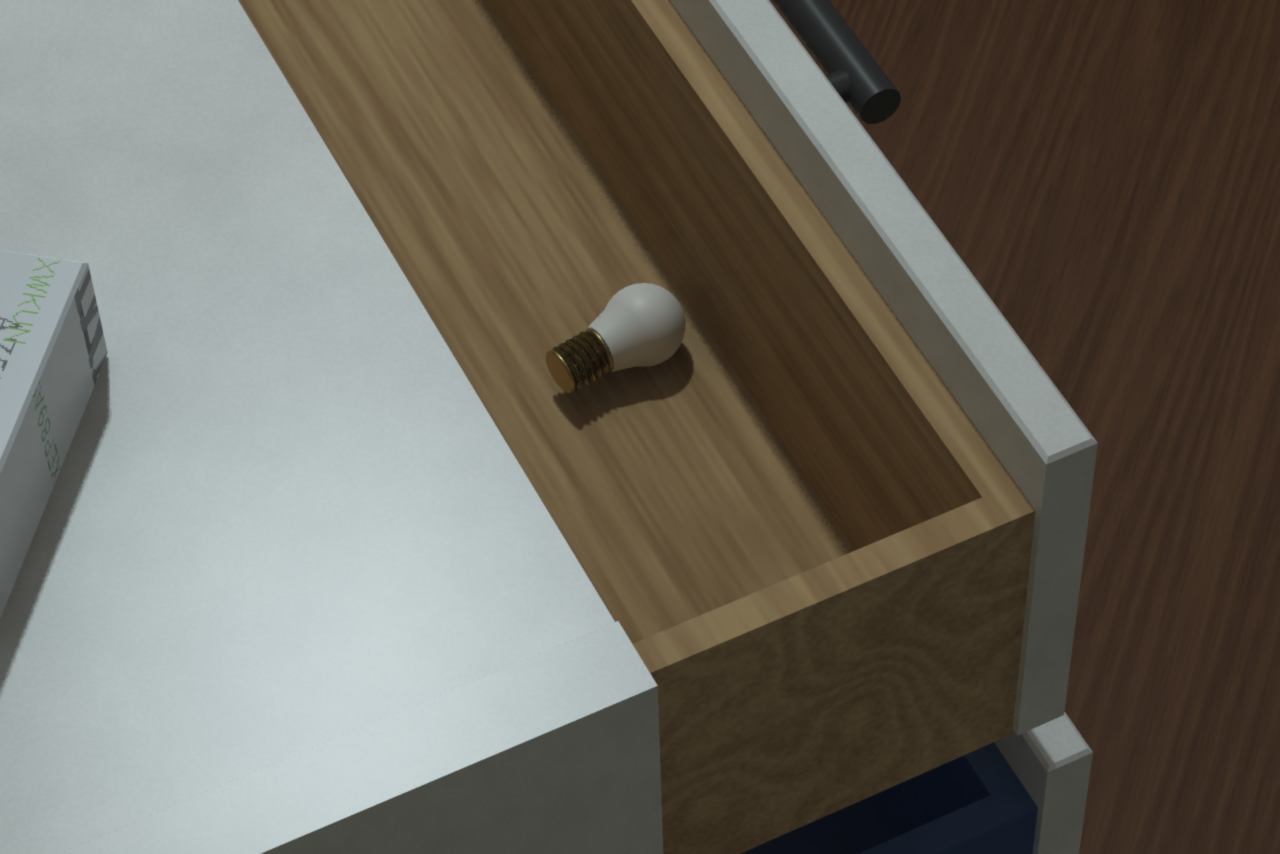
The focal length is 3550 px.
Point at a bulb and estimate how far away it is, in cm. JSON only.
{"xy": [621, 337], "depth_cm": 84.4}
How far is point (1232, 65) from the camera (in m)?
1.607
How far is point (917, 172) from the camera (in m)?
1.571
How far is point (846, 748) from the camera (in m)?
0.764
